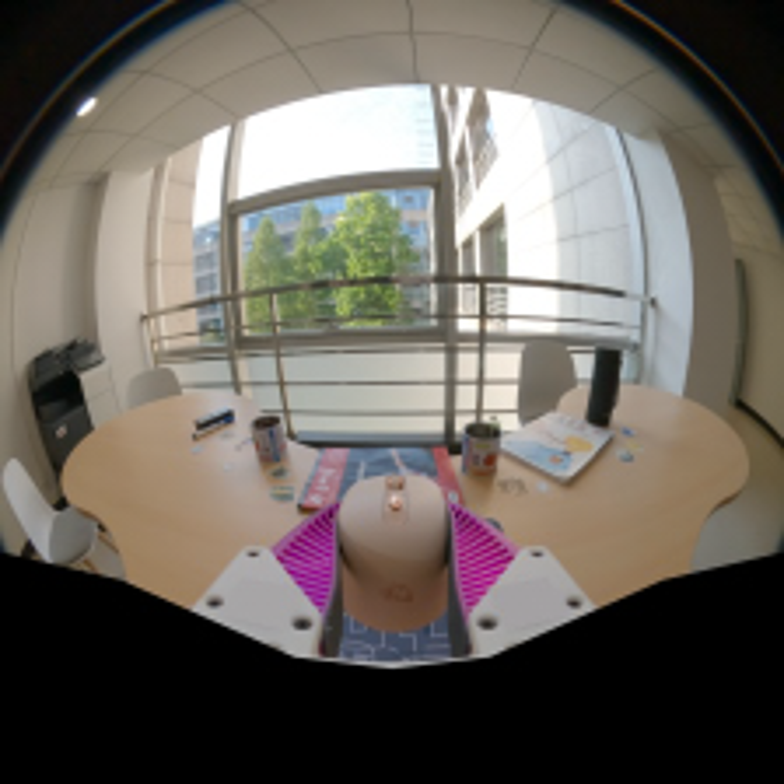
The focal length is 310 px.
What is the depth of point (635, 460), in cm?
52.2
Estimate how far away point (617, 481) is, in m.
0.471
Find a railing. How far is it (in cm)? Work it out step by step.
Position in the image: (446, 334)
Edge pixels: (397, 278), (397, 414)
Size in the image = 414 - 278 = 136 px
True size ~ 89.5 cm
Depth = focal length * true size / size in the image = 310 * 89.5 / 136 = 204.0 cm
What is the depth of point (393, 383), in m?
1.970
